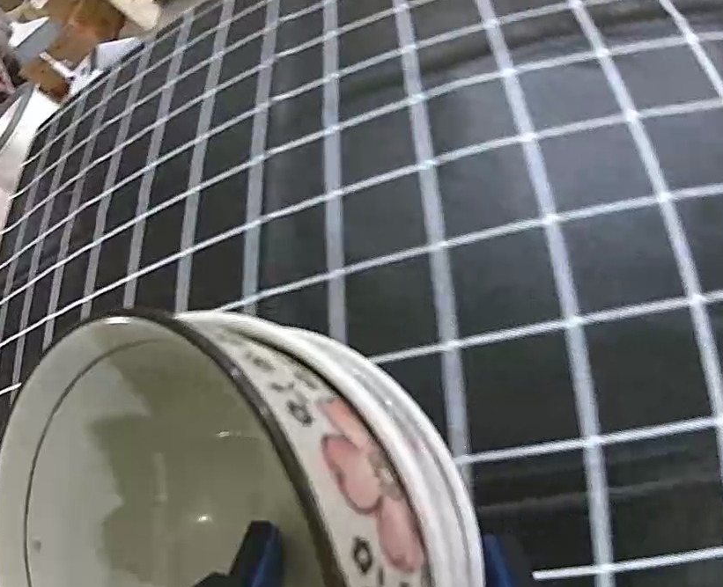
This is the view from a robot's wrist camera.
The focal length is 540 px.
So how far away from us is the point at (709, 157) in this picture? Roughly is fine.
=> Looks like 0.19 m.
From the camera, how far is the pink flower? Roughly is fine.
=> Roughly 0.09 m.
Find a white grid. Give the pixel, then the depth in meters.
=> (642, 241), 0.19 m
